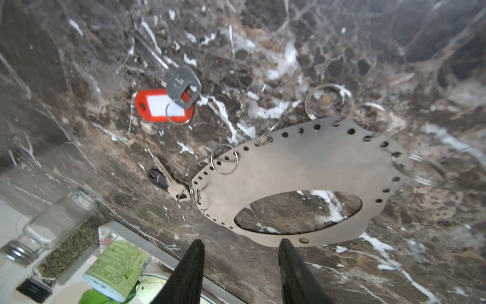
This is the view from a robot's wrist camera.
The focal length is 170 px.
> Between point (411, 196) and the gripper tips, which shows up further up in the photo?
point (411, 196)
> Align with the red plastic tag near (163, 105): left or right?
left
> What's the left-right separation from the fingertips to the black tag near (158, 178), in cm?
left by 8.6
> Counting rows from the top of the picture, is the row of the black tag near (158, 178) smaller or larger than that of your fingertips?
smaller
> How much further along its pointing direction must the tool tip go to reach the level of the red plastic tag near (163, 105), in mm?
66
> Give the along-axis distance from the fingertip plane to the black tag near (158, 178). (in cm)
9.0
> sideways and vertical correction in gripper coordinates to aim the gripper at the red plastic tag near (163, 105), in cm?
left by 5.6, then up by 6.0
